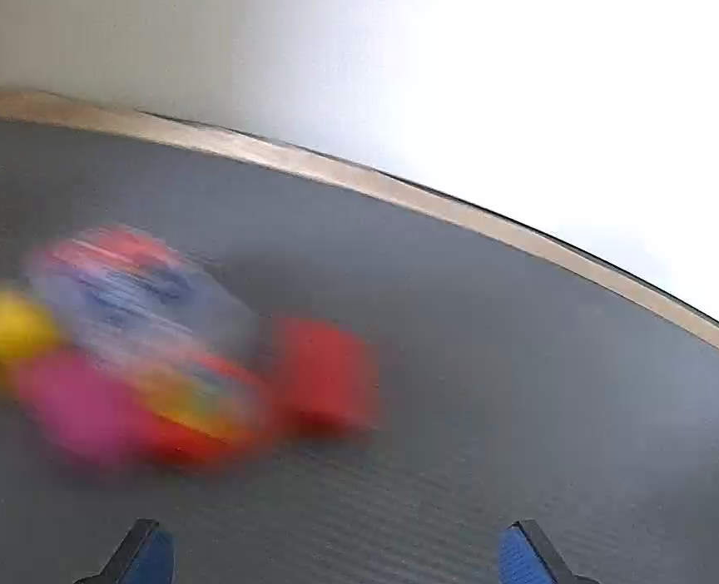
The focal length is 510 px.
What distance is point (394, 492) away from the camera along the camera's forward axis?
199 millimetres

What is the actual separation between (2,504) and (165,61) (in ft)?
1.637

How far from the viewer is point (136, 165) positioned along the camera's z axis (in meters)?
0.401

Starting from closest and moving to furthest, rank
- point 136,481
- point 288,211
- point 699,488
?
1. point 136,481
2. point 699,488
3. point 288,211

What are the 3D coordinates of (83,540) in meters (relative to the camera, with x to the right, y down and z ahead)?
(-0.098, 0.084, 0.146)

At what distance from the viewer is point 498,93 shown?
436mm

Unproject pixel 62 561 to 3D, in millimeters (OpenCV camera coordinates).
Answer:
(-103, 89, 137)

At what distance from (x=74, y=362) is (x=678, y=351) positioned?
16.73 inches

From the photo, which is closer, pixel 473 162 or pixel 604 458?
pixel 604 458

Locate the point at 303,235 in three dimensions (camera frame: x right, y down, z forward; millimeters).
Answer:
(-38, -39, 353)

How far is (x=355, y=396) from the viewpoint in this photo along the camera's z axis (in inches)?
8.81

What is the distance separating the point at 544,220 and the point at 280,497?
40.0 cm

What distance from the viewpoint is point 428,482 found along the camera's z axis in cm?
20.7

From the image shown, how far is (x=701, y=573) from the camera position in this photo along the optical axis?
0.627ft

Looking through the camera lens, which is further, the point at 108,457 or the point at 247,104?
the point at 247,104

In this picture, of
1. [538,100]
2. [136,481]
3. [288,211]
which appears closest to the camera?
[136,481]

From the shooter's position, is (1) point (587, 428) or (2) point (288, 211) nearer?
(1) point (587, 428)

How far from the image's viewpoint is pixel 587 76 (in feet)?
1.322

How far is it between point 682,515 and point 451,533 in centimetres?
14.8

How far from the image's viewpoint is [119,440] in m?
0.172

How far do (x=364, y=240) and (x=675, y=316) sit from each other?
0.989ft

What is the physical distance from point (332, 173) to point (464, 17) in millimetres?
192

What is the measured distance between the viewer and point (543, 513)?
205mm
